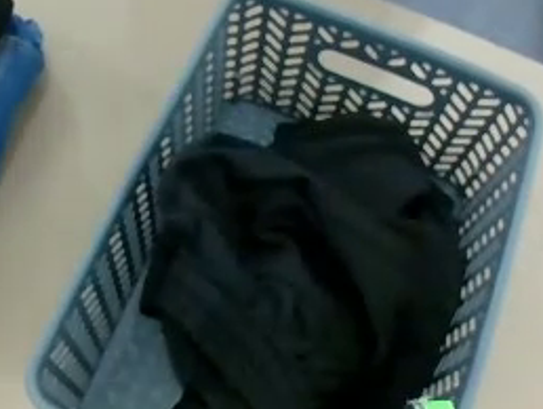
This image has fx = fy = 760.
Question: whats closer to the camera pixel (537, 53) or pixel (192, 11)
Answer: pixel (192, 11)

Question: I'm trying to tell which is farther from the camera, pixel (287, 266) or pixel (243, 55).
Answer: pixel (243, 55)

Question: the depth at pixel (192, 260)?
Answer: 0.390 meters

